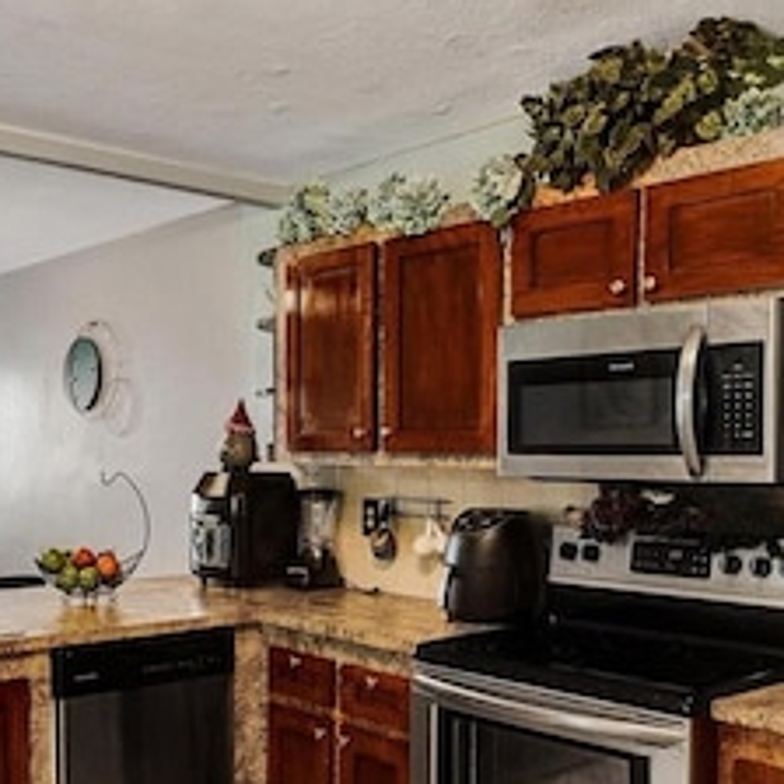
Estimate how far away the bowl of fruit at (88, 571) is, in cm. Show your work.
Endpoints: (34, 561), (134, 573)
Real span ≈ 33.1 cm
Span in the image = sqrt((134 - 34)^2 + (573 - 561)^2) = 101 px
Focal length ≈ 1080 px
Depth = focal length * real span / span in the image = 1080 * 33.1 / 101 = 353.9 cm
